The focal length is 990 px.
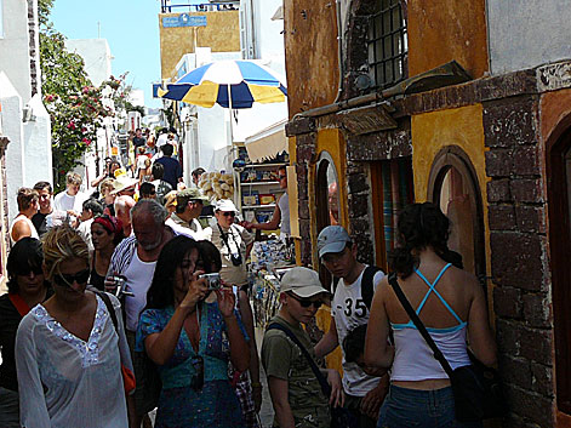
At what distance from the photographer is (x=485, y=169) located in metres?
5.39

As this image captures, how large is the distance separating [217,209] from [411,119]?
390cm

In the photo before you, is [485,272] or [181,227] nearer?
[485,272]

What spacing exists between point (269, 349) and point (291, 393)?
10.0 inches

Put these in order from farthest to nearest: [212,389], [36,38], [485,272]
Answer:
[36,38] → [485,272] → [212,389]

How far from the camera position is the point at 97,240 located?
751cm

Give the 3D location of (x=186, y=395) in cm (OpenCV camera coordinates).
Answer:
(-47, 85, 461)

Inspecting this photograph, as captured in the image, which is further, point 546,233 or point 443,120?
point 443,120

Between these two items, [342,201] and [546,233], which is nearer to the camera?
[546,233]

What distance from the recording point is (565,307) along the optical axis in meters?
4.72

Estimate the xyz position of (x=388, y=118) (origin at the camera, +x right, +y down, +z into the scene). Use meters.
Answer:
(0.69, -0.65, 6.79)

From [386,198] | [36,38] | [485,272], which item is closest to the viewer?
[485,272]

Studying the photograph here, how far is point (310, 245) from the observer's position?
9619 mm

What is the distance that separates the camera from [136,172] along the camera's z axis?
3277cm

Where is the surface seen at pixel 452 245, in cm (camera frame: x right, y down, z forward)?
(102, 19, 614)

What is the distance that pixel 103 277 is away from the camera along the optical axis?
7.48 meters

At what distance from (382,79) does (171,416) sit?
4110 millimetres

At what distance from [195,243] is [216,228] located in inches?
231

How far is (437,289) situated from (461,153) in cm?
105

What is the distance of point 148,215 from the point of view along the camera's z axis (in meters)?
6.28

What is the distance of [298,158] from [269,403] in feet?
7.89

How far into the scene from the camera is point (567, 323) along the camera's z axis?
4.71 meters

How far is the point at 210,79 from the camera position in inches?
548
